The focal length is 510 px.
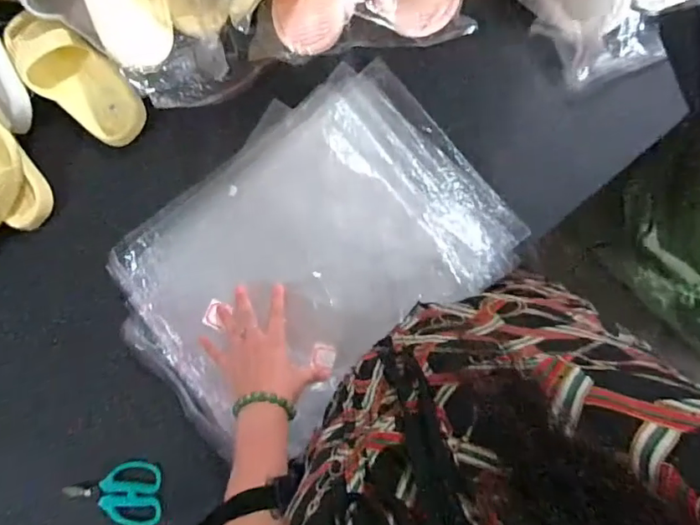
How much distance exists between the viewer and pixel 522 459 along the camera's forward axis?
24.7 centimetres

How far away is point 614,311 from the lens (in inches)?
40.54

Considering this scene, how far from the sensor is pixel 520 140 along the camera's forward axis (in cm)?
67.1

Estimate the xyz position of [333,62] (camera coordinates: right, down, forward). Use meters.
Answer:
(-0.021, -0.263, 0.651)

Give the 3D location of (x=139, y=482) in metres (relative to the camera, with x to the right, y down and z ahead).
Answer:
(-0.284, 0.295, 0.708)

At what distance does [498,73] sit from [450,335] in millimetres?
399

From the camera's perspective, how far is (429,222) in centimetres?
63.6

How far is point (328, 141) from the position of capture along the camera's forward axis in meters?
0.646

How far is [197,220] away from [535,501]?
1.833ft

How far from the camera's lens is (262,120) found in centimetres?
68.0

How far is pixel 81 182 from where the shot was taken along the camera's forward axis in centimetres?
73.4

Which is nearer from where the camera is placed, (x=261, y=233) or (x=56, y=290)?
(x=261, y=233)

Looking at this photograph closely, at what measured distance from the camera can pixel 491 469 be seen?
0.827 feet

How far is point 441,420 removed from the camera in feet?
0.949

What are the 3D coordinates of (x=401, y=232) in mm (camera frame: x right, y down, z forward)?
(65, -40, 644)

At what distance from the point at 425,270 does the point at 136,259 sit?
383 millimetres

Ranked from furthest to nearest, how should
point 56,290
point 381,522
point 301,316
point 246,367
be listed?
1. point 56,290
2. point 301,316
3. point 246,367
4. point 381,522

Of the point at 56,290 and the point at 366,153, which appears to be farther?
the point at 56,290

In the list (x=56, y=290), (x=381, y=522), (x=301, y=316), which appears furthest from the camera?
(x=56, y=290)

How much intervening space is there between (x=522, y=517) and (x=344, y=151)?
1.612 feet

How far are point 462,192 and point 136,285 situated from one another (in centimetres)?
44.6

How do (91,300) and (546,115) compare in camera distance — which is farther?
(91,300)

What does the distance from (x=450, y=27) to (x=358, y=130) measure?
16.2cm
